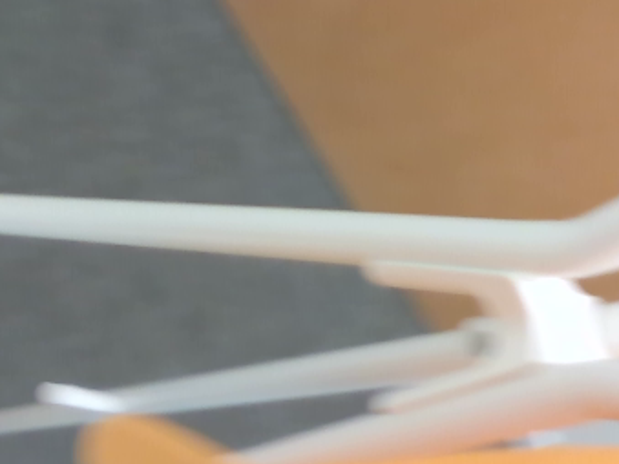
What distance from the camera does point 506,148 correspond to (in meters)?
1.82

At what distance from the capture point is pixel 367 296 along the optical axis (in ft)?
6.55

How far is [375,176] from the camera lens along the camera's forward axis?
2.01 meters

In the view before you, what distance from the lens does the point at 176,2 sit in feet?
5.92

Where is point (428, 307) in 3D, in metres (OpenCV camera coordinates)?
(0.230, 0.147, 2.144)

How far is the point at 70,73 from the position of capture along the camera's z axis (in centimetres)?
164.6

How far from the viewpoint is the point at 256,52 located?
6.305 ft

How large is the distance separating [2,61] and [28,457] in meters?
0.56

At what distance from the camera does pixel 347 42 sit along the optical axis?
1.90 meters

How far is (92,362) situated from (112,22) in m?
0.52

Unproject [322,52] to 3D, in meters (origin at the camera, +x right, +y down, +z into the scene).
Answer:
(0.022, -0.317, 1.944)

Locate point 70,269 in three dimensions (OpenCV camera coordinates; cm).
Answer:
(-35.0, 5.5, 161.7)

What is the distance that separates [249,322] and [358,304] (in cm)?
25.2

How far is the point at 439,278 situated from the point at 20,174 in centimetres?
129.4

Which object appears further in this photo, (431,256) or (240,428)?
(240,428)

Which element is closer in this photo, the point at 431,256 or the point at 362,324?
the point at 431,256

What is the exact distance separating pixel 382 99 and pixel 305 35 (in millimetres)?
180

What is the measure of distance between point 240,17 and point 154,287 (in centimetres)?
51.0

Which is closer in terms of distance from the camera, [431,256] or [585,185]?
[431,256]

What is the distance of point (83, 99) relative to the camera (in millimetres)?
1655

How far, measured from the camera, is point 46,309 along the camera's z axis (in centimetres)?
158.3
